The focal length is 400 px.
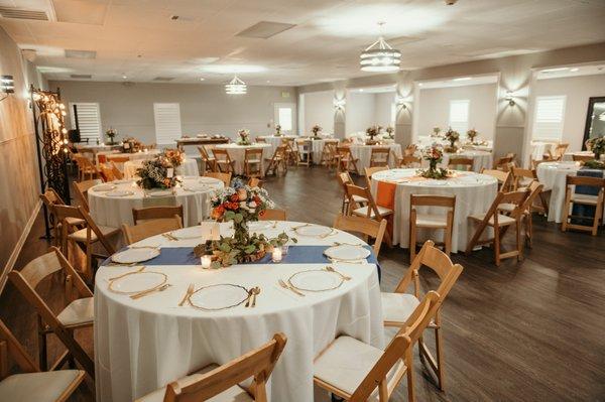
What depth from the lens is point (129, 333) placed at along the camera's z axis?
5.78 feet

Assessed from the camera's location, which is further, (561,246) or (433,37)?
(433,37)

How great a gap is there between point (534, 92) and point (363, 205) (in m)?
5.74

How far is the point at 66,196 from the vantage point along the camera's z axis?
260 inches

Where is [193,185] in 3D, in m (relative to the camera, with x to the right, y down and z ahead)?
(-1.30, -0.18, 4.78)

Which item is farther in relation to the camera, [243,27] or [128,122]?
[128,122]

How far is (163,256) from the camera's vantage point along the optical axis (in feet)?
7.79

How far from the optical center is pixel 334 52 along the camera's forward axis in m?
7.76

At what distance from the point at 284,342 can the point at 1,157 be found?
4.50 metres

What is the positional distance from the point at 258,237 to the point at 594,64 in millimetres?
8177

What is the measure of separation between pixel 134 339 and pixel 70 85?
14.6m

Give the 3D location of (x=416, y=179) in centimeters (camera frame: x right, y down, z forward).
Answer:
(140, -26, 491)

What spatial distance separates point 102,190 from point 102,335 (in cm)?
287

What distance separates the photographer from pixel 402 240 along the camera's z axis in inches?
185

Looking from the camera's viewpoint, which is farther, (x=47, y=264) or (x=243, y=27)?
(x=243, y=27)

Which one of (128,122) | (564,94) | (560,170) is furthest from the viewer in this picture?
(128,122)

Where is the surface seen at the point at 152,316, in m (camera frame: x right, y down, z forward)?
(-0.64, 0.49, 1.71)

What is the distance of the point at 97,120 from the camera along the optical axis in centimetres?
1413

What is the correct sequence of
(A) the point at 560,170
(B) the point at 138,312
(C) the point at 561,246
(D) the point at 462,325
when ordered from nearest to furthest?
(B) the point at 138,312 < (D) the point at 462,325 < (C) the point at 561,246 < (A) the point at 560,170

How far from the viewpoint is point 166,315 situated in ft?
5.55

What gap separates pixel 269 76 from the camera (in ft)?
40.7

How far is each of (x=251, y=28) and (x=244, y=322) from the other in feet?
16.0

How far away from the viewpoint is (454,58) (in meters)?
9.12
